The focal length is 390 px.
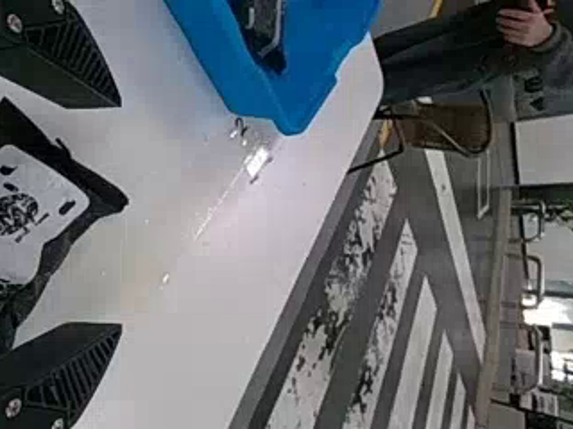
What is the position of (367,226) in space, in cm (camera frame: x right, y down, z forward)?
(53.4, 7.7, 262.2)

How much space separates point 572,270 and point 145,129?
935.2 cm

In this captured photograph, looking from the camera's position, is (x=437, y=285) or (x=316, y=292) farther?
(x=437, y=285)

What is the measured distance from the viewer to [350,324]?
2349 mm

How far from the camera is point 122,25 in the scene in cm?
29.1

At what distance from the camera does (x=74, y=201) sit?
0.237m

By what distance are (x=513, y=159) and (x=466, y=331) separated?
4.694 meters

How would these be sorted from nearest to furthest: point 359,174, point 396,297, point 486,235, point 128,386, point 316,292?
point 128,386
point 316,292
point 359,174
point 396,297
point 486,235

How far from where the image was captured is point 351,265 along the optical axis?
238.9 centimetres

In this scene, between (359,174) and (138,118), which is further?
(359,174)

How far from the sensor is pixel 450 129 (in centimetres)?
199.6

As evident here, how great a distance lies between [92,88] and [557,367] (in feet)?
33.175

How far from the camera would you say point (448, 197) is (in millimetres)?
4526

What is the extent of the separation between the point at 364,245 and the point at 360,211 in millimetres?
226

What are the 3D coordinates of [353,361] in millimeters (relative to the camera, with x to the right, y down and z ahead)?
(402, 897, 2384)

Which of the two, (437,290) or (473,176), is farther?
(473,176)

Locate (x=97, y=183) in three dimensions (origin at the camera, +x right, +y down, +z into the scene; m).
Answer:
(-0.127, -0.021, 0.252)

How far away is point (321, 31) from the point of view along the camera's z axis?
0.468 meters

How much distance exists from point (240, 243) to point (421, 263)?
3.453m

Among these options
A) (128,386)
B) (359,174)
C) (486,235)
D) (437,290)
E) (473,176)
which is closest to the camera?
(128,386)

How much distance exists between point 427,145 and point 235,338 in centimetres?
179.8

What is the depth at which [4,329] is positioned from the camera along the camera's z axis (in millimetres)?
206

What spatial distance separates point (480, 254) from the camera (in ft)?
20.330
